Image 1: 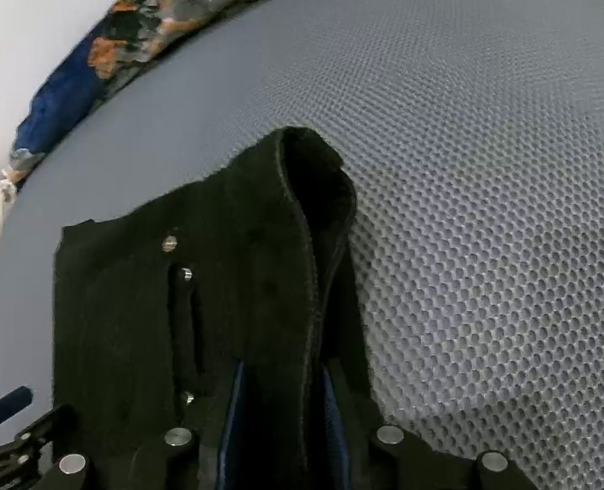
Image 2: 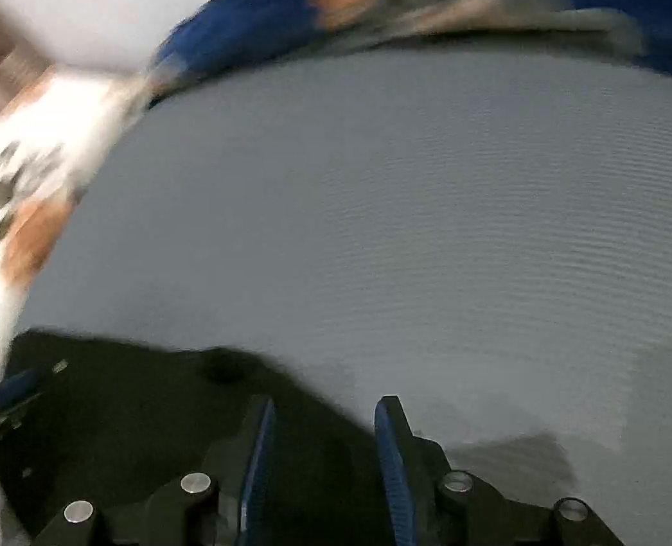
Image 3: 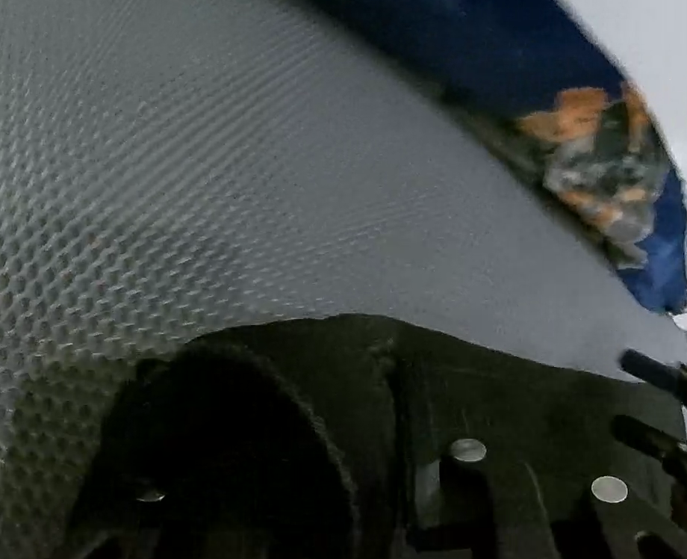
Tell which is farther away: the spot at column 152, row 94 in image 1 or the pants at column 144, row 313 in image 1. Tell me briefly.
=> The spot at column 152, row 94 in image 1 is the more distant one.
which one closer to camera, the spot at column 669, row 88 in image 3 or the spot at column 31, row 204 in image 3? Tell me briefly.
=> That would be the spot at column 31, row 204 in image 3.
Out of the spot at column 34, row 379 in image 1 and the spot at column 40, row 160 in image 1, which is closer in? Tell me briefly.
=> The spot at column 34, row 379 in image 1, by the look of it.
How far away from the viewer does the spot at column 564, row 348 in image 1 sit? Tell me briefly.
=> Looks like 4.9 in.
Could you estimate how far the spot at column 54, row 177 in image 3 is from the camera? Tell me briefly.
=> About 5.0 in from the camera.
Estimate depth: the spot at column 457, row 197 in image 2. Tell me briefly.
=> 8.8 in, roughly.
